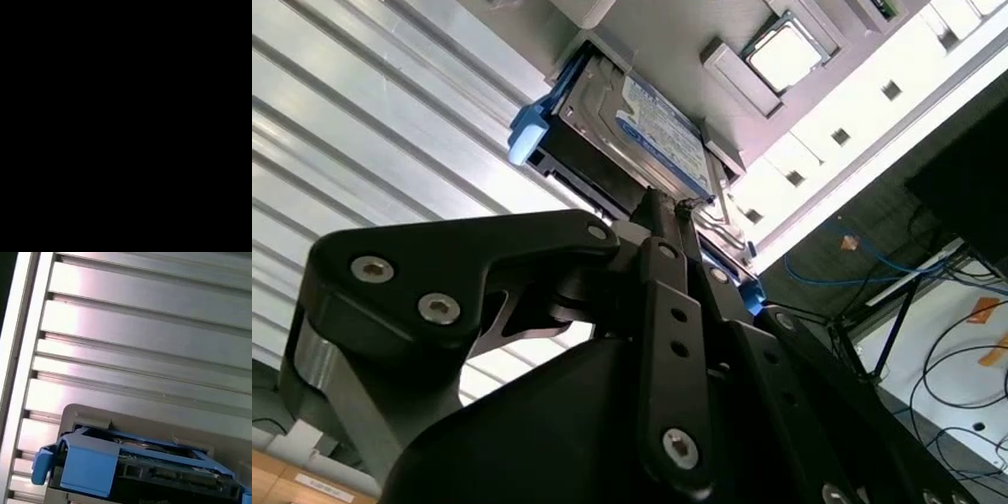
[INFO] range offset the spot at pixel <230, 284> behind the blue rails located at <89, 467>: 164 mm
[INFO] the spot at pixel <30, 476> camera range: 330 mm
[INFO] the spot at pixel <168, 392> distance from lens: 331 mm
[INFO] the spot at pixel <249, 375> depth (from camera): 332 mm
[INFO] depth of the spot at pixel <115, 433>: 303 mm
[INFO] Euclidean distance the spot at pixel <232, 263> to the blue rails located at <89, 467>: 263 mm
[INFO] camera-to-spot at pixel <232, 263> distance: 337 mm
